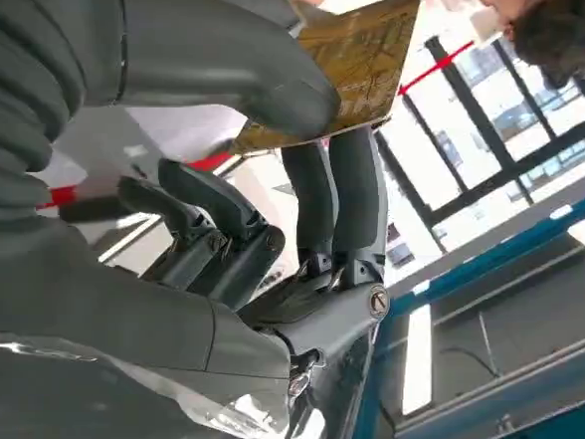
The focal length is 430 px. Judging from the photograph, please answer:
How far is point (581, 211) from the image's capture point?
3311 mm

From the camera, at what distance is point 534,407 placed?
6.186 ft

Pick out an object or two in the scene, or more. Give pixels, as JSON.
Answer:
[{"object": "card", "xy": [355, 64]}]

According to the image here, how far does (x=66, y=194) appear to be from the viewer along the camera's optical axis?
117.6 cm

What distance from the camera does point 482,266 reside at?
3.70 m

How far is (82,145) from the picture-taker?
1.10 meters

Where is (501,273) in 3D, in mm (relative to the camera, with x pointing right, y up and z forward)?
(1878, -482, 3667)

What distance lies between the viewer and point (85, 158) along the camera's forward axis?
110.5 centimetres

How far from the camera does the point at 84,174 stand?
44.35 inches

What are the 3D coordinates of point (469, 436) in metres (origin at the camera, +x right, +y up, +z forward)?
(0.872, -1.073, 2.024)

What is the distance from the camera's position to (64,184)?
1171 mm
